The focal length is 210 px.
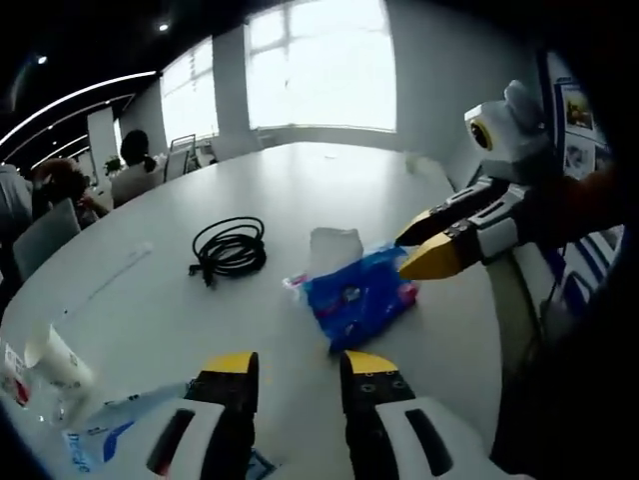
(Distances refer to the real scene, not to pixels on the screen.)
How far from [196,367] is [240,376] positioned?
141mm

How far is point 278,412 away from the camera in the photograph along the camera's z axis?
0.452ft

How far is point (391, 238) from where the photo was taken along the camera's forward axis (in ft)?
1.06

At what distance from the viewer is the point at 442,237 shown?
12.6cm

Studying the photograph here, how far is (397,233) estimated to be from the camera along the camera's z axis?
1.097 feet

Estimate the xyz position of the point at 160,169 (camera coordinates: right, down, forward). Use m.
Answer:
(-1.005, -0.552, 1.063)

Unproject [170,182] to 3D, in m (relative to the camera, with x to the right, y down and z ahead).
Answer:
(-0.686, -0.340, 0.822)

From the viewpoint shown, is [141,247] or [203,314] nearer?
[203,314]

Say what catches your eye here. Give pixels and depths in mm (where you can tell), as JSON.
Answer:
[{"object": "coiled black cable", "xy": [233, 248]}, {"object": "blue tissue pack", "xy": [359, 290], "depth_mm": 196}, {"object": "white table", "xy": [328, 191], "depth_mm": 488}, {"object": "cup", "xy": [55, 352]}]

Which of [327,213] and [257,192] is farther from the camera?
[257,192]

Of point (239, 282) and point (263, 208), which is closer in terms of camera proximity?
point (239, 282)

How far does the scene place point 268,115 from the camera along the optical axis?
7.175 ft

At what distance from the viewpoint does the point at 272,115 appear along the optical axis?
2169 mm

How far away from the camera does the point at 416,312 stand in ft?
0.69

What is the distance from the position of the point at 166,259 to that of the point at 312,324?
0.950 ft

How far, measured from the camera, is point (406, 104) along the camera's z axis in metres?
1.46

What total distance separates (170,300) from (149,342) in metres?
0.07

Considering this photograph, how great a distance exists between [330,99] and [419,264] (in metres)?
2.30
